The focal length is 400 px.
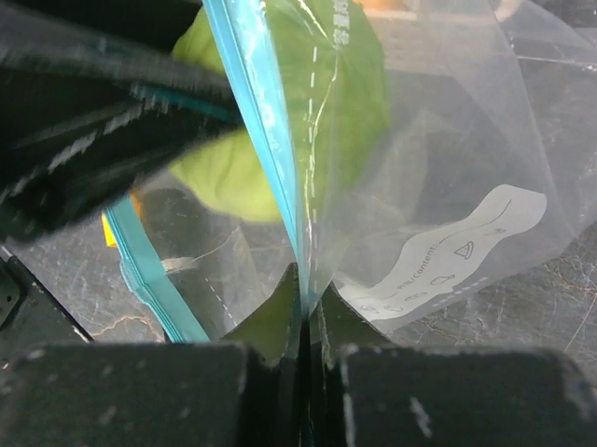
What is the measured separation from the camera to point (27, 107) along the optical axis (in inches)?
3.89

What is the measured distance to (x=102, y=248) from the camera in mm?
397

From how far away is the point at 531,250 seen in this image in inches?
10.72

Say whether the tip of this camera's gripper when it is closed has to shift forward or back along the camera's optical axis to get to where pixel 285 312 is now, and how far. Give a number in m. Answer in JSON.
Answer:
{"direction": "back", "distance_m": 0.053}

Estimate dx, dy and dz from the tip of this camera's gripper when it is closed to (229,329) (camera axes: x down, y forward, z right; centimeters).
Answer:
(7.2, 19.0, -6.0)

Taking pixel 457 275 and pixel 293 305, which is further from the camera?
pixel 457 275

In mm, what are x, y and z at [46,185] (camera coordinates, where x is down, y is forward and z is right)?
(-11, 119, -73)

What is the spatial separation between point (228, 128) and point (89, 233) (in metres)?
0.331

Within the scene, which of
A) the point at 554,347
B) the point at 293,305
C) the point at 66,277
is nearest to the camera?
the point at 293,305

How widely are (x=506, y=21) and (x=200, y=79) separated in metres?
0.279

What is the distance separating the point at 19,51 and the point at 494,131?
11.34 inches

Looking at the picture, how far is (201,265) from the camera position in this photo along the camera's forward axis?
14.12 inches

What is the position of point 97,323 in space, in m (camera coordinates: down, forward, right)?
(0.094, 0.383, -0.188)

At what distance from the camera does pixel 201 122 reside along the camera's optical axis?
0.126 meters

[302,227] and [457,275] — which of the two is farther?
[457,275]

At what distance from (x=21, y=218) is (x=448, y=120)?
265 mm

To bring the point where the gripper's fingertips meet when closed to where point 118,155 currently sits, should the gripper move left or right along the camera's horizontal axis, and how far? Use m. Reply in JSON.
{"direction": "left", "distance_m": 0.058}

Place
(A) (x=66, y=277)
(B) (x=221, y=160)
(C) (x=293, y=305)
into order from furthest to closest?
(A) (x=66, y=277), (B) (x=221, y=160), (C) (x=293, y=305)

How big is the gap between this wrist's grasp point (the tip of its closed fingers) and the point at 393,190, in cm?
14.7

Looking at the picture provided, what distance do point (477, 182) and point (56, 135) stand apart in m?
0.265

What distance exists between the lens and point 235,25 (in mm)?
102

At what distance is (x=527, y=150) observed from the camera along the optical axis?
28.3cm

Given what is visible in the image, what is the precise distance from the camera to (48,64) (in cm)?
9.0

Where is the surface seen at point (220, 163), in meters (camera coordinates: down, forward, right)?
(-0.021, 0.139, -0.026)

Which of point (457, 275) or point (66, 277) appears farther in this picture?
point (66, 277)

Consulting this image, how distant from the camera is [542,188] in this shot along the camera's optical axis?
279mm

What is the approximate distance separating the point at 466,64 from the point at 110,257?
354 millimetres
